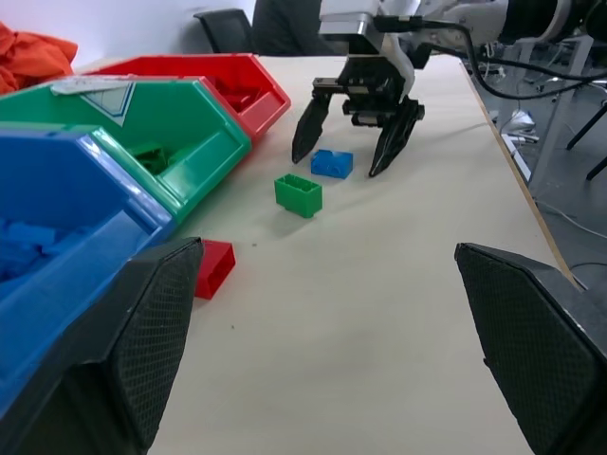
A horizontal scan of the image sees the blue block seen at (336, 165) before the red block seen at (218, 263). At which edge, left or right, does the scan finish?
left
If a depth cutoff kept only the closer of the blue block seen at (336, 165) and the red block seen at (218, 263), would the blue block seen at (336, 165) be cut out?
yes
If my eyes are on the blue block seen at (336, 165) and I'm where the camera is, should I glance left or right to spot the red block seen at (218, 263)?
left
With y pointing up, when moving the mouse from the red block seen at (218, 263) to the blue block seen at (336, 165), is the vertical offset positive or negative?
positive
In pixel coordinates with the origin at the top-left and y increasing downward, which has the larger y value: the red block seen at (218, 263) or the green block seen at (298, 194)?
the red block
